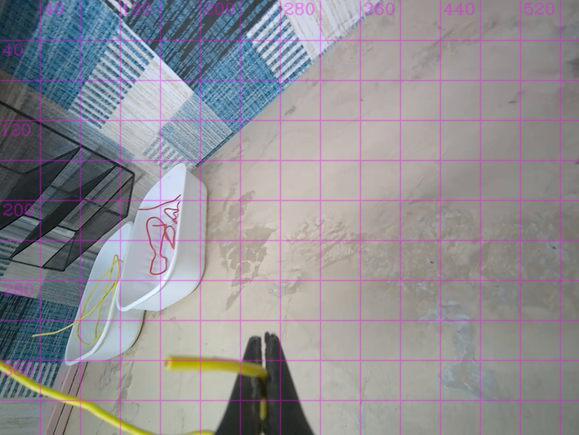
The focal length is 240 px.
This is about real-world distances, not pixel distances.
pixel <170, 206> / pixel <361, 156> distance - 15.5 inches
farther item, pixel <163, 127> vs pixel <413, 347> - pixel <163, 127>
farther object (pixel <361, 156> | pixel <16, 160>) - pixel <16, 160>
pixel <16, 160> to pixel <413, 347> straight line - 31.8 inches
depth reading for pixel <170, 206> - 19.6 inches
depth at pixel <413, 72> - 12.3 inches
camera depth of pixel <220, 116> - 20.3 inches
